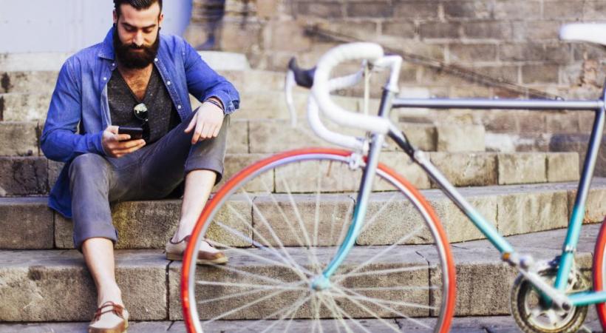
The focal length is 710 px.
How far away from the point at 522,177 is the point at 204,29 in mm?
3536

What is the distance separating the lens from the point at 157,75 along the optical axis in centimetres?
343

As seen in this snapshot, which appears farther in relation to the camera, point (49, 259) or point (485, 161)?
point (485, 161)

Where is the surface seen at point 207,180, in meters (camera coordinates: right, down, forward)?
(-0.42, 0.06, 3.13)

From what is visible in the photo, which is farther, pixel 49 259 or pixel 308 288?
pixel 49 259

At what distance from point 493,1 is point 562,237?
3.58m

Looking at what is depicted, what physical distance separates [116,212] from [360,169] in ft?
5.41

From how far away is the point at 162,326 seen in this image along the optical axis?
3.01 m

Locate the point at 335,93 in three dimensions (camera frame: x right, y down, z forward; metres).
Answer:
(0.32, -0.70, 6.77)

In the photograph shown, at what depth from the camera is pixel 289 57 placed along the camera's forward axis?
7012mm

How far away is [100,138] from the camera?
122 inches

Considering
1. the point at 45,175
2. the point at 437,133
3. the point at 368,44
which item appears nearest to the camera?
the point at 368,44

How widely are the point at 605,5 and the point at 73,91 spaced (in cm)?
536

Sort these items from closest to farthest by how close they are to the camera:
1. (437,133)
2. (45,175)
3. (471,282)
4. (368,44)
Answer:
(368,44) < (471,282) < (45,175) < (437,133)

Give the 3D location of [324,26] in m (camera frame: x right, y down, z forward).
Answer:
(0.22, -1.38, 6.97)

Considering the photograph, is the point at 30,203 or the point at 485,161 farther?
the point at 485,161

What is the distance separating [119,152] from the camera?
117 inches

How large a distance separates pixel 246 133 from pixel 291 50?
2402 mm

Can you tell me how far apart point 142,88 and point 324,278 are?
64.2 inches

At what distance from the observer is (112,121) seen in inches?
132

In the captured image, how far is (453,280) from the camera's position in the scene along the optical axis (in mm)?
2246

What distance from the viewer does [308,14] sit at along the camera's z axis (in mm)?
6969

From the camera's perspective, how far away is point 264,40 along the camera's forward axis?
704cm
